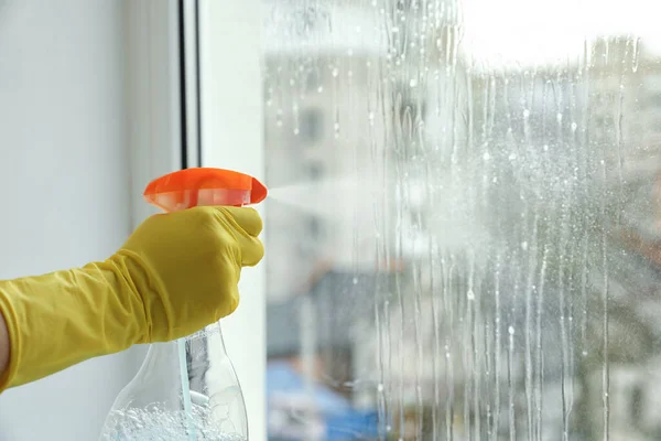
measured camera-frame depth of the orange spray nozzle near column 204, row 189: 82.6 centimetres
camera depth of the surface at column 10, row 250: 94.0 centimetres
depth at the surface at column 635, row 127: 83.7 centimetres
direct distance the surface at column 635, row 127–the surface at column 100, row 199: 54.3 centimetres
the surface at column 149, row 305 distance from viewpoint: 80.7 centimetres
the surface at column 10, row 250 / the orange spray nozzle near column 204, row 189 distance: 23.2 centimetres
